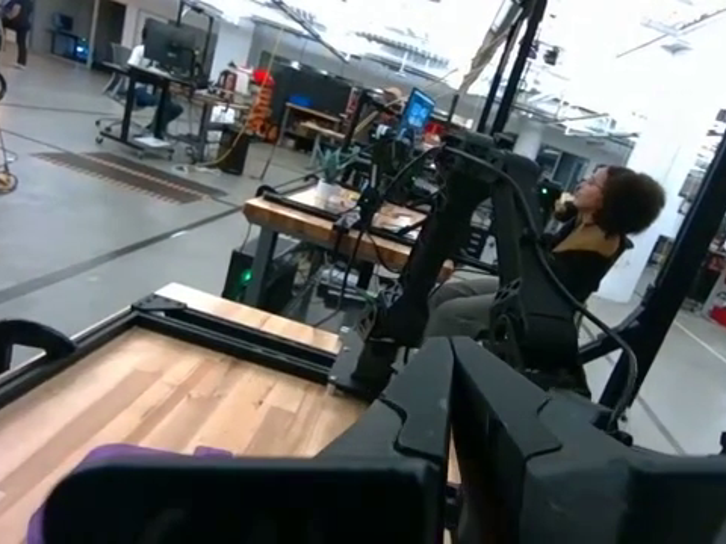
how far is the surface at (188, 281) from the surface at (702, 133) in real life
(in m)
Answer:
~4.60 m
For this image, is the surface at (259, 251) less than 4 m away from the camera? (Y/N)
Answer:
Y.
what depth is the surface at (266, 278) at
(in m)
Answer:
2.02 m, roughly.
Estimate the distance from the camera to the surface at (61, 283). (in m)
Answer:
Roughly 2.66 m from the viewpoint.
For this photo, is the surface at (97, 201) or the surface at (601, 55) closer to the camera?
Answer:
The surface at (97, 201) sits closer.
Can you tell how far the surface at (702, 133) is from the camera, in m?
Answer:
It's about 4.27 m away.
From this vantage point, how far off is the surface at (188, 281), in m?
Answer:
3.08 m or so.
